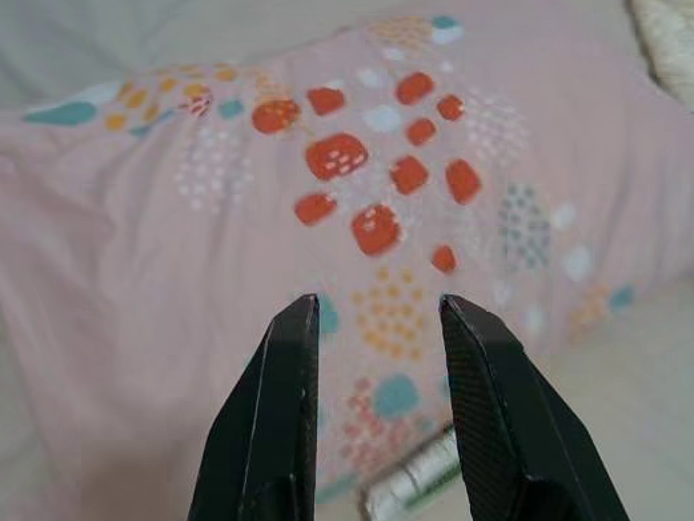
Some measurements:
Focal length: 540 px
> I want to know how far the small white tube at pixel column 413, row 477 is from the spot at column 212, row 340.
Around 17.4 centimetres.
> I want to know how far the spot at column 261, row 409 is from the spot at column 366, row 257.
Around 27.5 centimetres.
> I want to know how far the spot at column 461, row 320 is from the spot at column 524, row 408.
Around 2.4 centimetres.
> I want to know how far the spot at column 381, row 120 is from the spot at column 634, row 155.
Around 21.3 centimetres.
